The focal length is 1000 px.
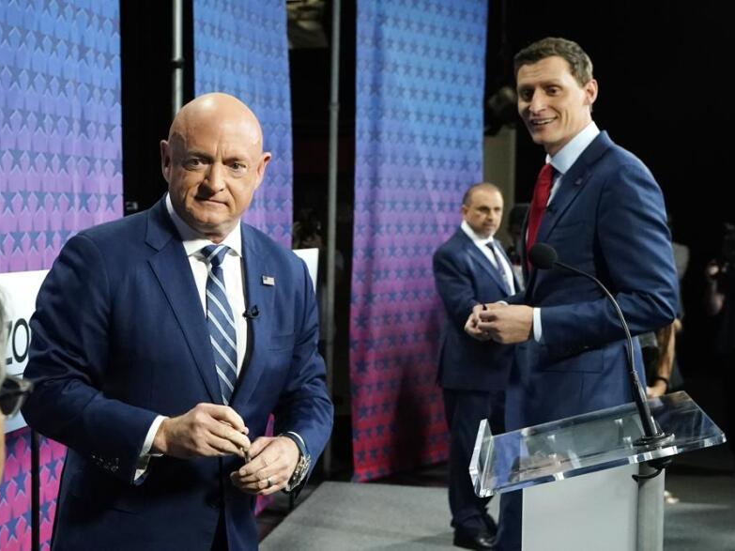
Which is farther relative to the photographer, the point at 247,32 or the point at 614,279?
the point at 247,32

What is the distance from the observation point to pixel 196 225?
1893mm

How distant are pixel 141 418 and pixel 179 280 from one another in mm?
275

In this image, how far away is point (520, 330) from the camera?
2356 millimetres

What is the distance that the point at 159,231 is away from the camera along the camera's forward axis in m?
1.89

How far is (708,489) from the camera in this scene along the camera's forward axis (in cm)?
553

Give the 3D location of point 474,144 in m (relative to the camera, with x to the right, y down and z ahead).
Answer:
(0.67, -0.82, 6.25)

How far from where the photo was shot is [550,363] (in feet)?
7.91

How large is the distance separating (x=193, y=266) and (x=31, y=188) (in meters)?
1.00

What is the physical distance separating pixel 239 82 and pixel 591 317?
2.38 metres

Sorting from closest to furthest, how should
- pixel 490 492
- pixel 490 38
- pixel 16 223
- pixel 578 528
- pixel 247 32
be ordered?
pixel 490 492, pixel 578 528, pixel 16 223, pixel 247 32, pixel 490 38

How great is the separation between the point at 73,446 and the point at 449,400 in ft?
10.5

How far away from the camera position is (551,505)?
6.88 ft

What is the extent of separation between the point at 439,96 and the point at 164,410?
4.40 meters

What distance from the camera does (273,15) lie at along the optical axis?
14.9 feet

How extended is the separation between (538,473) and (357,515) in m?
3.38

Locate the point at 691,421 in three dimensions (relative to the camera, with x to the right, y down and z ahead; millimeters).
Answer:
(610, 276, 1887)

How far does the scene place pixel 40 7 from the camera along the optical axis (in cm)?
270

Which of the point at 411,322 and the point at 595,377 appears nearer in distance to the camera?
the point at 595,377

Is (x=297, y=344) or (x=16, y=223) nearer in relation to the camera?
(x=297, y=344)

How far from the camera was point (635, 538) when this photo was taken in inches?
77.6

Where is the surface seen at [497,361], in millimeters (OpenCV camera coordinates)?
(600, 400, 4651)

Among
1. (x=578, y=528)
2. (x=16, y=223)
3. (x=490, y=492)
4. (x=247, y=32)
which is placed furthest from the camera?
(x=247, y=32)
